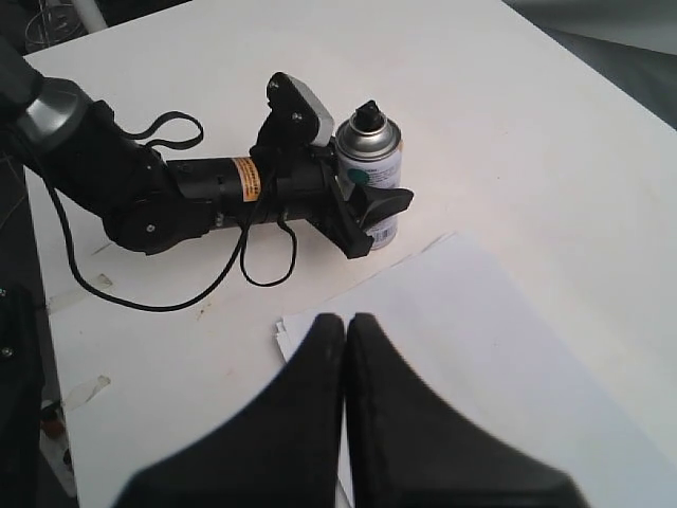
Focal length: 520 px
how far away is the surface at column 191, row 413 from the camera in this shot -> 46 cm.
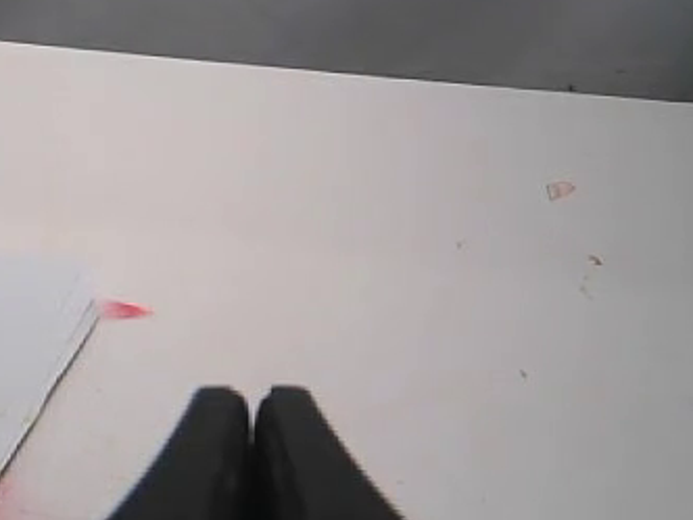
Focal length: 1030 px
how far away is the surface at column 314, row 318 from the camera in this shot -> 45 cm.
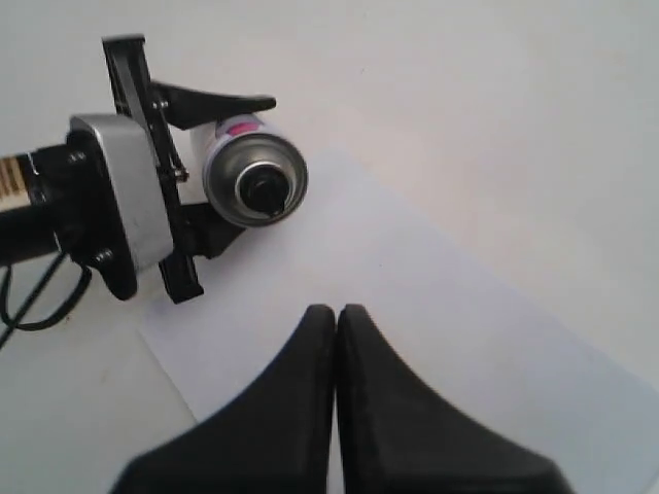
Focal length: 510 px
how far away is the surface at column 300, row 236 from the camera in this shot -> 41 cm.
